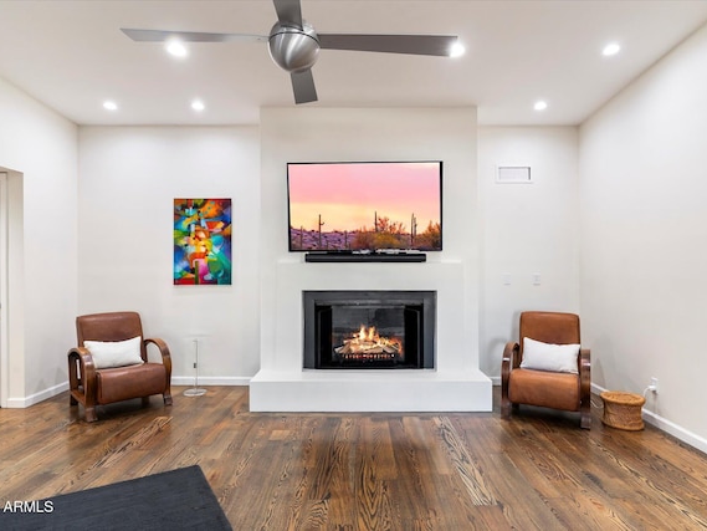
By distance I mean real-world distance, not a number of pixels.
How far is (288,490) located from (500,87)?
3672 mm

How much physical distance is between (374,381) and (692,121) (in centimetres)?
323

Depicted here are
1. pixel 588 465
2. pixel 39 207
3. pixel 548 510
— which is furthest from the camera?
pixel 39 207

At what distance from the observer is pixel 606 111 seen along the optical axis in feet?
13.8

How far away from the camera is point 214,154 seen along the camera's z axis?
4.95m

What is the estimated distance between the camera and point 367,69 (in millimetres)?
3561

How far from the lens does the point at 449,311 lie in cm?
423

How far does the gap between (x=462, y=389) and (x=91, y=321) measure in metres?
3.68

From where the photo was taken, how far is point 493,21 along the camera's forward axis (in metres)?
2.87

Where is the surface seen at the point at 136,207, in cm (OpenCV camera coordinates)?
(-247, -66, 493)

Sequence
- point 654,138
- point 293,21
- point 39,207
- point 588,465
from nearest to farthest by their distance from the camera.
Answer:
point 293,21 < point 588,465 < point 654,138 < point 39,207

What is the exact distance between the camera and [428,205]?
4.27m

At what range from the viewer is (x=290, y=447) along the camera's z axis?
10.3 feet

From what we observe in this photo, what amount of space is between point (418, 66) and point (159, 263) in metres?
3.47

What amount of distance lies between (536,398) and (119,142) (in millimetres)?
5103

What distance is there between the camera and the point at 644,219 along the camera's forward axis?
364cm

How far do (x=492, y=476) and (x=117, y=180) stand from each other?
189 inches

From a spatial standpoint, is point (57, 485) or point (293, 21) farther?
point (57, 485)

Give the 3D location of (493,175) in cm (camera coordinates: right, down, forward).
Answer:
(161, -102, 488)

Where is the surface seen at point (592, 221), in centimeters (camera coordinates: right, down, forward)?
(255, -46, 453)

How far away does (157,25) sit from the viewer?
9.69 ft

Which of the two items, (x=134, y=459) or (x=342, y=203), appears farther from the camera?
(x=342, y=203)

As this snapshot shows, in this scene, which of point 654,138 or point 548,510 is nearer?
point 548,510
